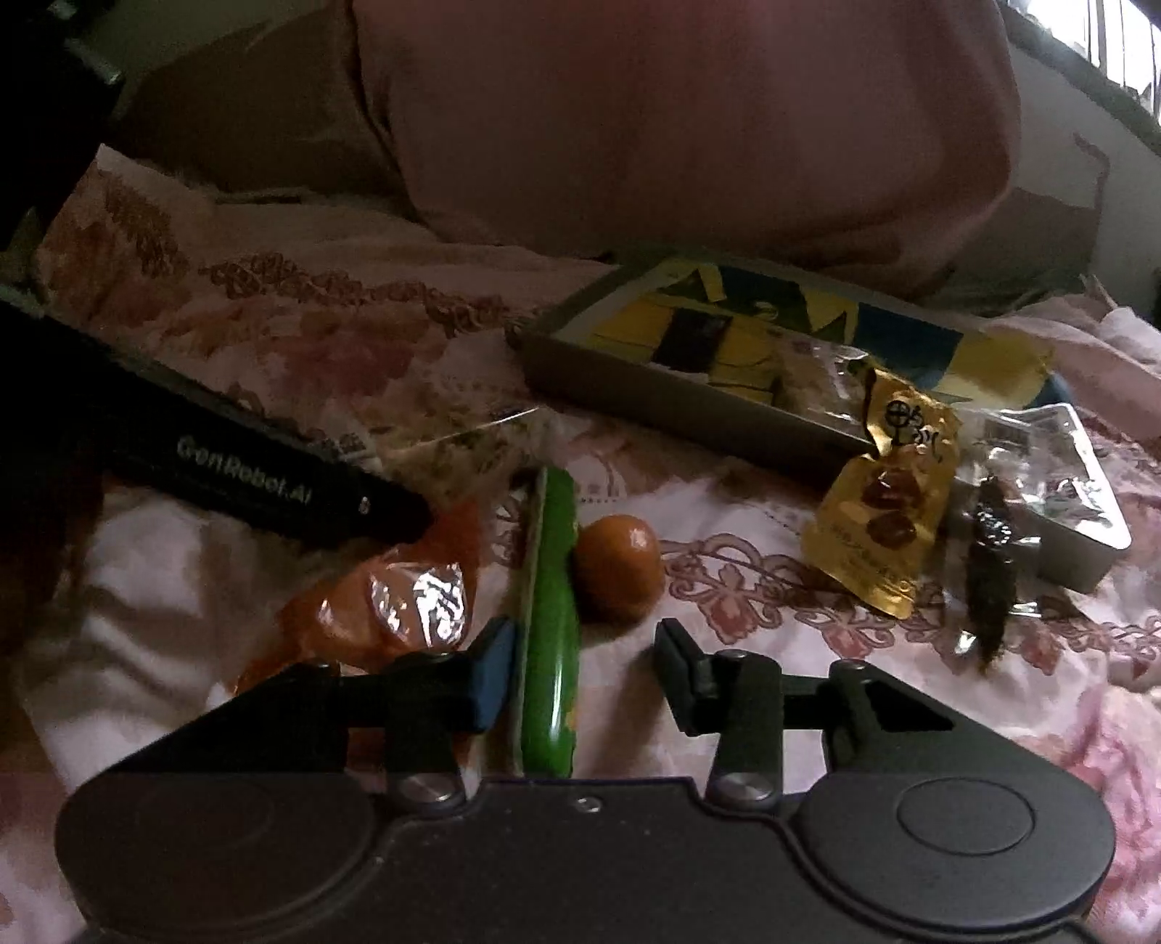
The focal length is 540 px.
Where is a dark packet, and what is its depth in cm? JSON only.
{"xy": [991, 574], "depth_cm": 17.2}
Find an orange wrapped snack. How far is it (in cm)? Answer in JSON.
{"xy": [378, 618], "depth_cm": 13.5}
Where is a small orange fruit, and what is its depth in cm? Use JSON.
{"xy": [619, 567], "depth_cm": 16.5}
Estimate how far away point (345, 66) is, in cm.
43.6
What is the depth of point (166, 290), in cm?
34.5
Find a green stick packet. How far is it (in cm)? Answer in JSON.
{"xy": [552, 625], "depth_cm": 14.6}
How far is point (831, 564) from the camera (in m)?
0.194
